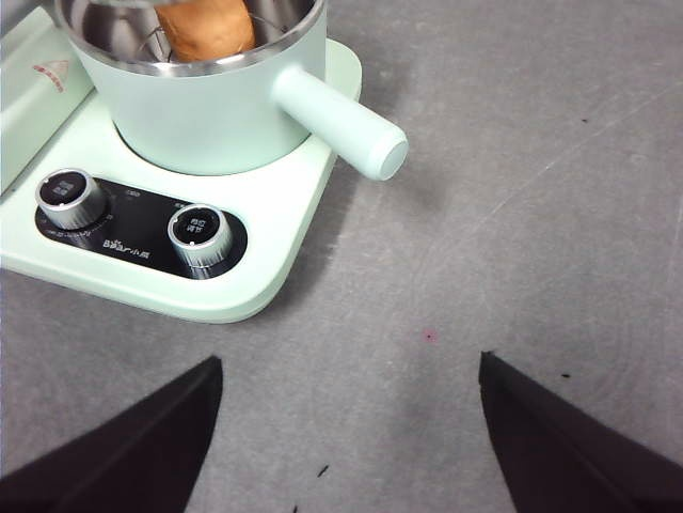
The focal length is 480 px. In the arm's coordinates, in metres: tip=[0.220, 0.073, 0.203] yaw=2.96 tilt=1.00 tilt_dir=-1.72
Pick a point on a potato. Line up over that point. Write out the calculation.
Potato: at (208, 27)
Where the gripper would land: (361, 499)
Error right in the image ≈ -0.090 m
Error up in the image ≈ 0.236 m
Image right, in the arm's axes = (cos(yaw), sin(yaw)) = (cos(2.96), sin(2.96)) = (-0.984, 0.181)
Image up, in the arm's axes = (-sin(yaw), cos(yaw)) = (-0.181, -0.984)
Move = error right × image right + error up × image up = -0.090 × (-0.984, 0.181) + 0.236 × (-0.181, -0.984) = (0.046, -0.249) m
Goal = tip + move = (0.220, 0.073) + (0.046, -0.249) = (0.266, -0.176) m
Length of the move = √(0.046² + (-0.249)²) = 0.253 m
Lined up already (within 0.02 m)? 0.253 ≥ 0.02, so no
